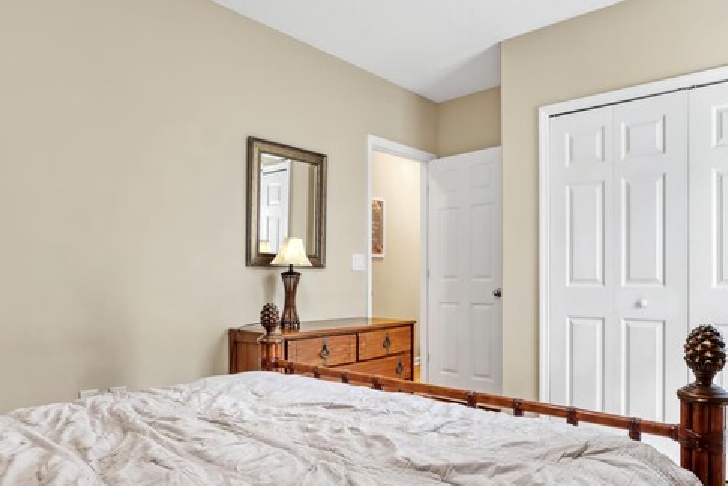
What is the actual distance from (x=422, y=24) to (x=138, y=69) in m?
1.69

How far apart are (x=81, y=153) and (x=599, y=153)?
9.17ft

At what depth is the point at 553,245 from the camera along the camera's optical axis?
3.24 m

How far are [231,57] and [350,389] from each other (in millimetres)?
2320

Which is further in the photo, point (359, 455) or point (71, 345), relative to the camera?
point (71, 345)

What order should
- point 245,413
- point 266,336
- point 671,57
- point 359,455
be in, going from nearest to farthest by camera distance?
point 359,455, point 245,413, point 266,336, point 671,57

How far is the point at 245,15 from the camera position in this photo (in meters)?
3.25

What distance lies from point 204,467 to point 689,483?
0.99 metres

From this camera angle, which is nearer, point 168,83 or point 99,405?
point 99,405

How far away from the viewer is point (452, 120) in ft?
15.2

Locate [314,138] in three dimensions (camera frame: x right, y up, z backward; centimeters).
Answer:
(-34, 72, -363)

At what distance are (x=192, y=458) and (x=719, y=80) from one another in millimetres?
3016

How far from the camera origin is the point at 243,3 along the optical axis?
10.2 feet

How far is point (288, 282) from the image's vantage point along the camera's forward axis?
10.4ft

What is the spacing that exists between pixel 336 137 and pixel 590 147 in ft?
5.64

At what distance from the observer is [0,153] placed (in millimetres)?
2282

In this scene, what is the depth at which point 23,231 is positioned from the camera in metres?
2.31

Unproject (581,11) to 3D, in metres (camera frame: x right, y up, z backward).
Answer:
(1.31, 1.39, -3.12)

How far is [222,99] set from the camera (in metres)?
3.11

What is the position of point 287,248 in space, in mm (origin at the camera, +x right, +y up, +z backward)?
(-459, -35, -3166)

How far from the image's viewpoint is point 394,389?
185 cm

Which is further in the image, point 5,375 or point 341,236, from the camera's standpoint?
point 341,236

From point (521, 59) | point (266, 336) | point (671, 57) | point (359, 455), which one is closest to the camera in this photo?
point (359, 455)
